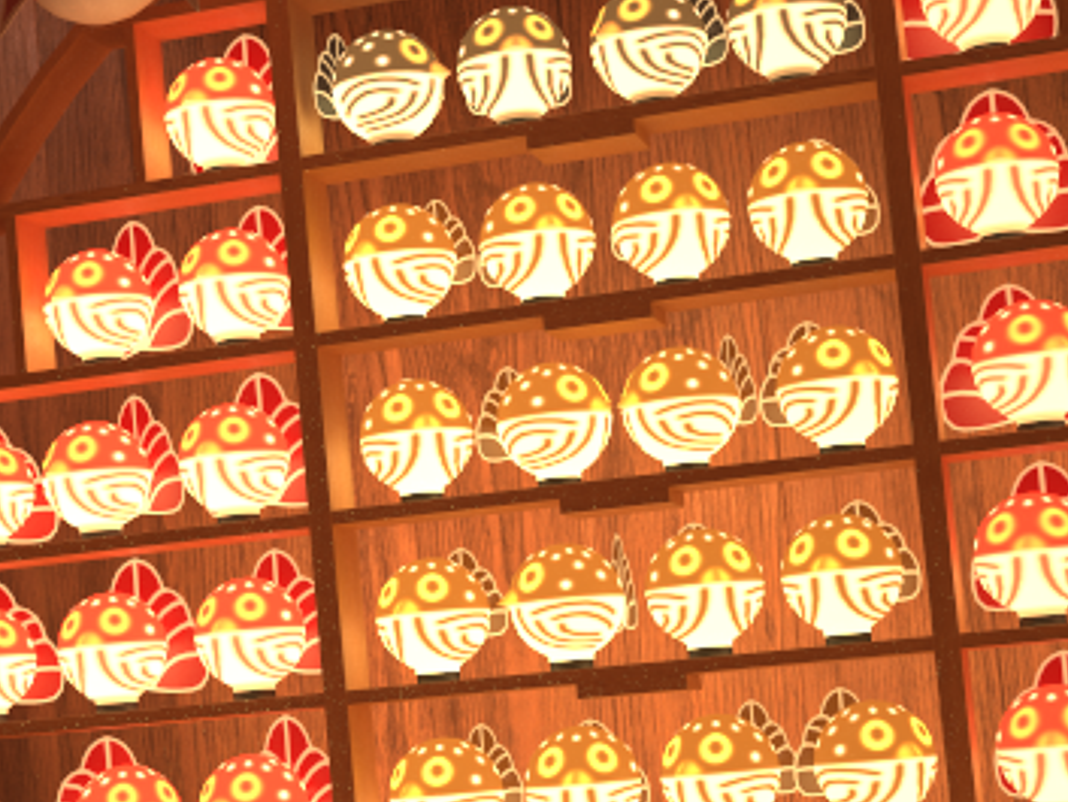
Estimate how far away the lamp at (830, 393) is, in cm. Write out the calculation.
Edge pixels: (761, 385), (899, 385)
True size ≈ 16.1 cm
Size in the image = 899 − 761 = 138 px
Focal length ≈ 2670 px
Distance = focal length × true size / size in the image = 2670 × 16.1 / 138 = 311.5 cm
